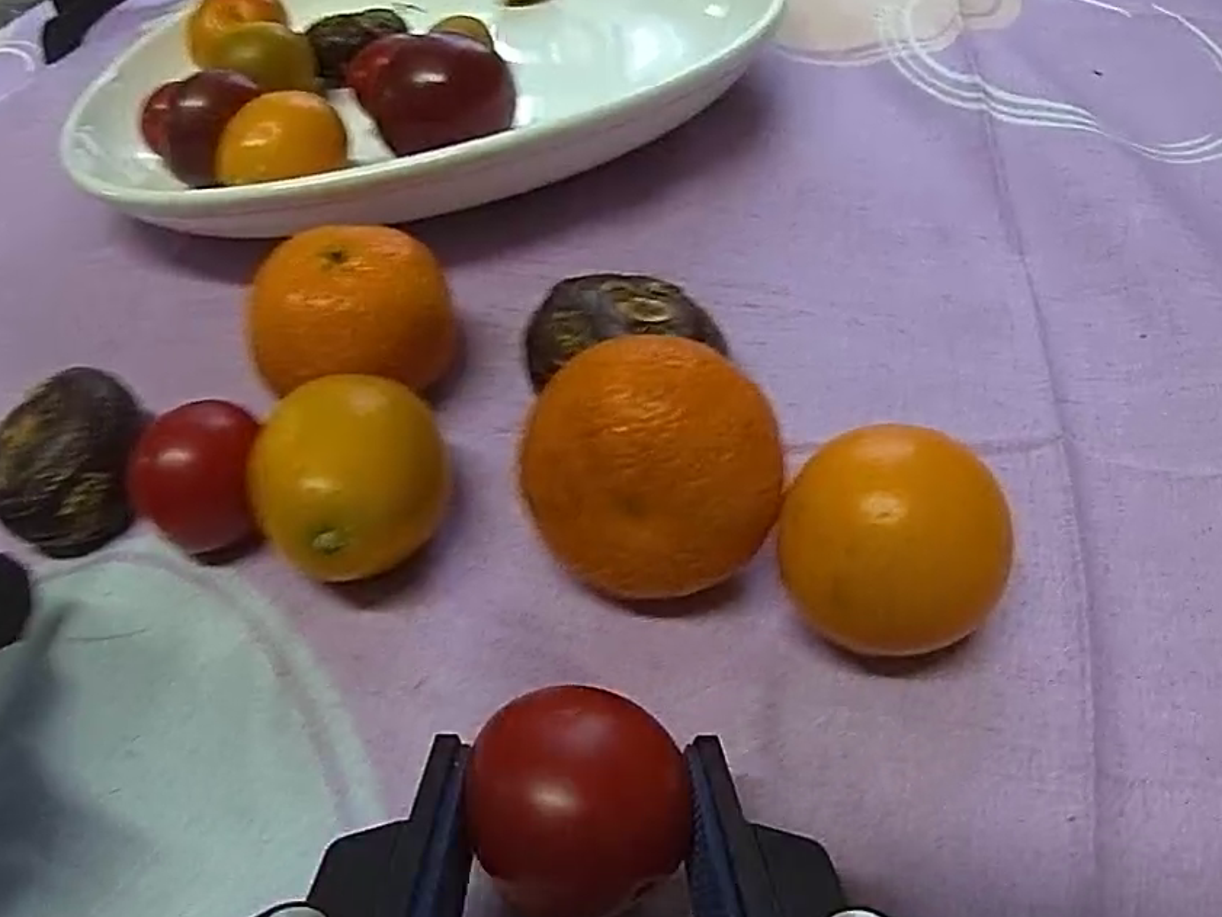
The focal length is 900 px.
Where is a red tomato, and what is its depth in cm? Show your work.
Position in the image: (577, 782)
Edges: (465, 808), (689, 800)
Apparent size = √((689 − 465)² + (808 − 800)²) = 224 px
Real size ≈ 2.8 cm
Distance from the camera = focal length × real size / apparent size = 900 × 2.8 / 224 = 11.2 cm
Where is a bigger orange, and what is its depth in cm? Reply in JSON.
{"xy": [650, 461], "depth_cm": 13.3}
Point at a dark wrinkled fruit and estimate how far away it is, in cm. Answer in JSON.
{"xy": [53, 481], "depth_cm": 16.7}
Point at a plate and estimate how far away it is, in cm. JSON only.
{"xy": [658, 9], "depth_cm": 29.7}
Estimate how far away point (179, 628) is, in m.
0.17
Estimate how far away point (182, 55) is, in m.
0.31
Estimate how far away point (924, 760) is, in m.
0.13
